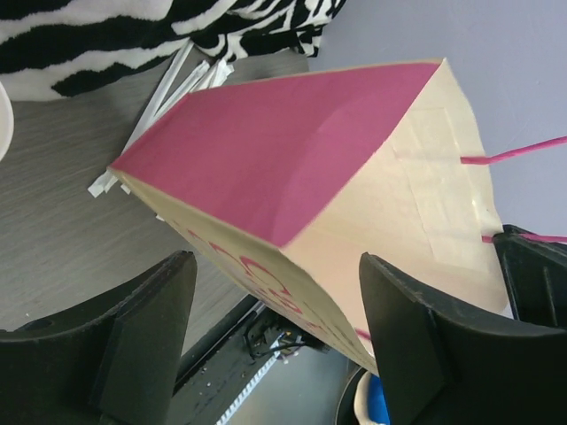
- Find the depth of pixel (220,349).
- approximately 0.546 m
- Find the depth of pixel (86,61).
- approximately 0.323 m
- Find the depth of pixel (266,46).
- approximately 0.567 m
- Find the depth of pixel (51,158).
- approximately 0.337 m
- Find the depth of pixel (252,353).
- approximately 0.600 m
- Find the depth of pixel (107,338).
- approximately 0.073 m
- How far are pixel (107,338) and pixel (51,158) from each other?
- approximately 0.335 m
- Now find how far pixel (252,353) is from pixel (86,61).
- approximately 0.491 m
